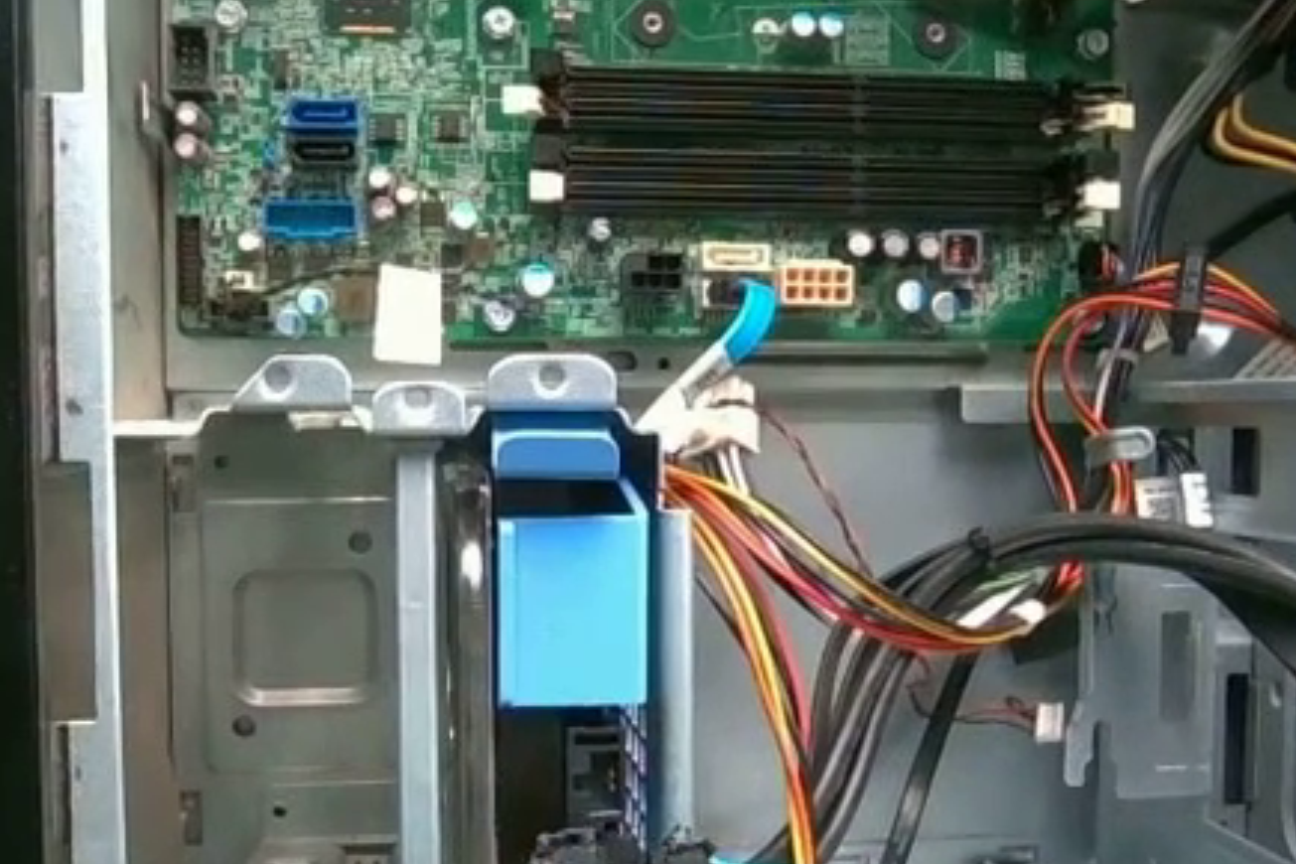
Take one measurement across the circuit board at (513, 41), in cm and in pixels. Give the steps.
Actual size ≈ 24.4 cm
Edge pixels: (168, 41), (1109, 41)
Apparent size = 1109 - 168 = 941 px
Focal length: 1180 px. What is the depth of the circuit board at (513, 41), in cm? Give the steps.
Distance = focal length * actual size / apparent size = 1180 * 24.4 / 941 = 30.6 cm
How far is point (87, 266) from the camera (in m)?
0.142
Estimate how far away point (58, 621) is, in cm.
14.2
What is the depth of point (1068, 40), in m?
0.313
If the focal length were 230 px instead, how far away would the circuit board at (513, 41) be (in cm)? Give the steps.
Distance = focal length * actual size / apparent size = 230 * 24.4 / 941 = 6.0 cm
